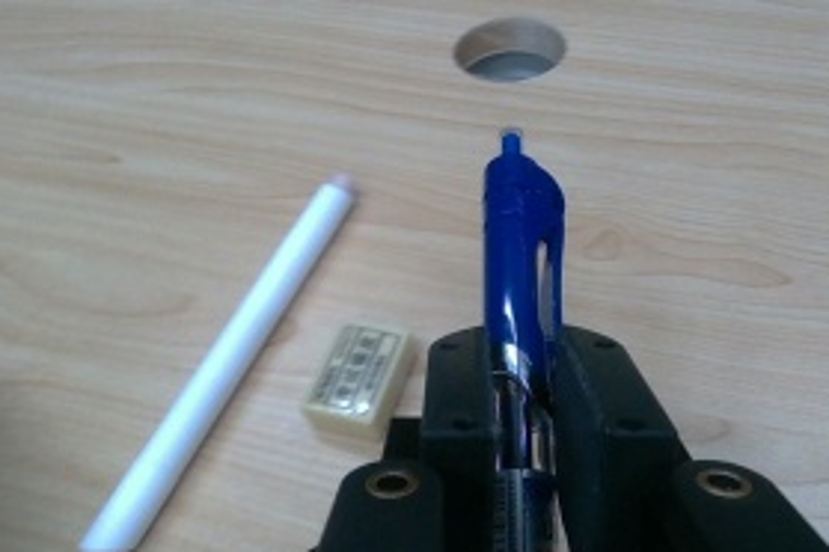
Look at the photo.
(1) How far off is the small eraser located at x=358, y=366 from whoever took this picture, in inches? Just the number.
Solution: 7.2
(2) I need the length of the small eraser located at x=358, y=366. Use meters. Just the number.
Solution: 0.034
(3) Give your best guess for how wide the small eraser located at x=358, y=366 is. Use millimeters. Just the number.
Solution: 24
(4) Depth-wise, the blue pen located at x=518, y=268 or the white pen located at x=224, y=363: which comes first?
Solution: blue pen
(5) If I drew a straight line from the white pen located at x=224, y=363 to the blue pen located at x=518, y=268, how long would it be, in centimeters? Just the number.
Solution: 12.1
